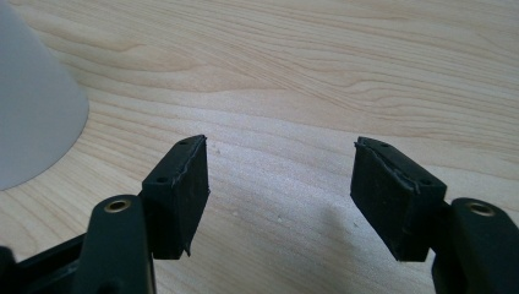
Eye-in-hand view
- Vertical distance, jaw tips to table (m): 0.02
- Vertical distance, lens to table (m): 0.12
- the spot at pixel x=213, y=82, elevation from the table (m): 0.00
